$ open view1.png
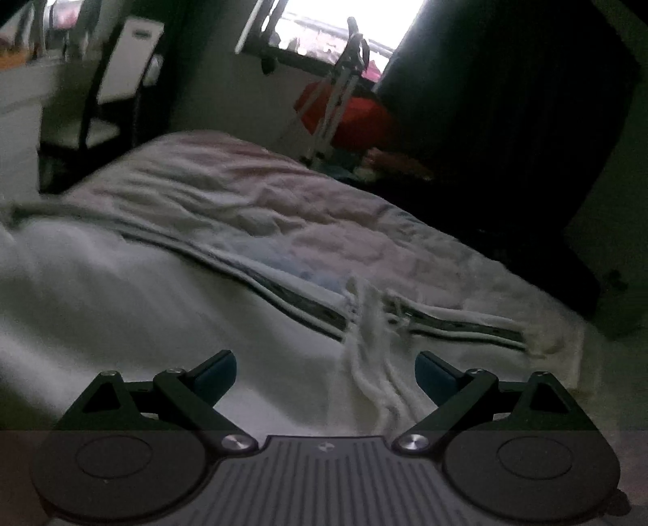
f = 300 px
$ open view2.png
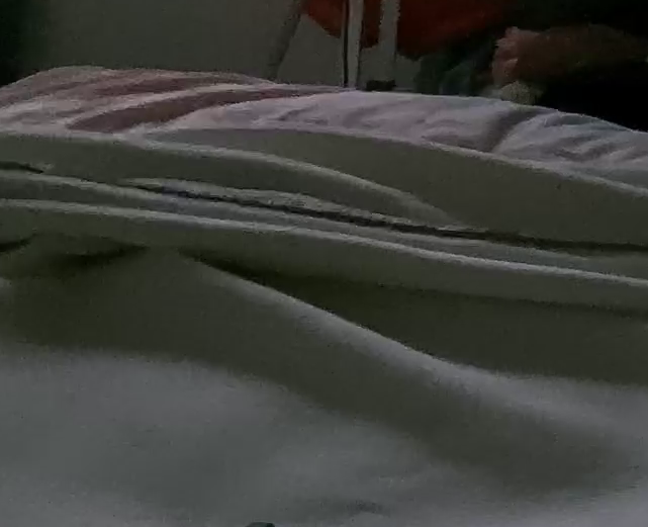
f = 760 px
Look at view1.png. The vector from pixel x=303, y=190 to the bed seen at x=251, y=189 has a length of 0.107 meters.
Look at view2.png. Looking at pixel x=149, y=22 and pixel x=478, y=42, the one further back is pixel x=149, y=22.
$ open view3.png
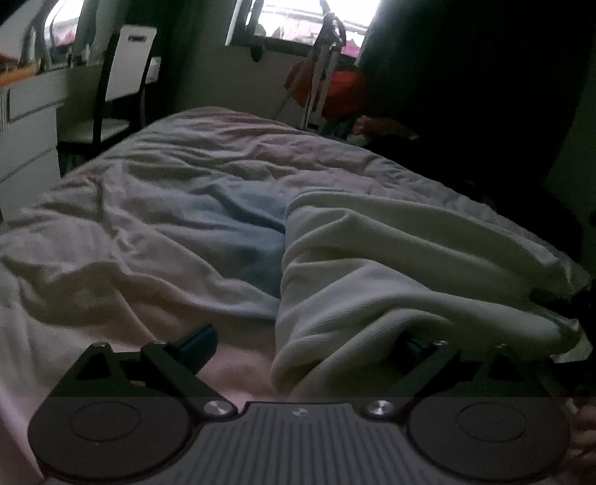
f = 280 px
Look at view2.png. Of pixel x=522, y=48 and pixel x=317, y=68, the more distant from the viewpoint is pixel x=317, y=68.
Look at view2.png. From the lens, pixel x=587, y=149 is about 0.534 meters away.
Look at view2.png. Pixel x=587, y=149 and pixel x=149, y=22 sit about 1.390 meters from each other.
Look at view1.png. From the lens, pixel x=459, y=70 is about 1.134 meters away.
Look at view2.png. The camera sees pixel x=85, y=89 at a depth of 0.582 meters.
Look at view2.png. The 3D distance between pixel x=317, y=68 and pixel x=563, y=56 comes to 0.504 meters.
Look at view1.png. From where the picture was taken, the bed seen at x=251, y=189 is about 0.463 meters away.
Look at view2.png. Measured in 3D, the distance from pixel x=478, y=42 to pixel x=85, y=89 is 0.940 meters.
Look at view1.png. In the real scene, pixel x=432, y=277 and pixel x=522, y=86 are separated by 1.490 meters, point to point.
